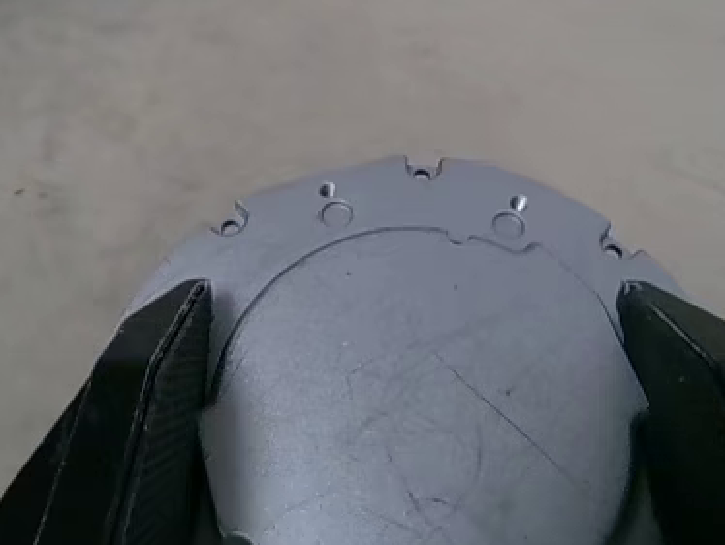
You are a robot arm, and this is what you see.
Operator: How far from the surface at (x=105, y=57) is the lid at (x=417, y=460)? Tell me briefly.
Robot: Somewhere around 4.4 inches.
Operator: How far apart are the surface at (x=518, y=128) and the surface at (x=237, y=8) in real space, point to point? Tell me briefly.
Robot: Looks like 2.7 inches.
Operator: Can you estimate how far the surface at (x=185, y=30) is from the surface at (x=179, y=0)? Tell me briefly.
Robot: Estimated: 0.4 inches.
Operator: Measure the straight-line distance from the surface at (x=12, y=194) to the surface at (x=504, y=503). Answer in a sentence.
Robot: I get 4.0 inches.
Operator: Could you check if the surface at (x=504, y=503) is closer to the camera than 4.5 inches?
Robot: Yep.
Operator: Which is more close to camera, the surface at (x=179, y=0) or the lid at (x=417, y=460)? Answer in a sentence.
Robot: That would be the lid at (x=417, y=460).
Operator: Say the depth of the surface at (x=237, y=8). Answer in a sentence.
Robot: I'd estimate 6.6 inches.
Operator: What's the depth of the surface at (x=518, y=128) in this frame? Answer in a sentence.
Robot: It's roughly 6.0 inches from the lens.
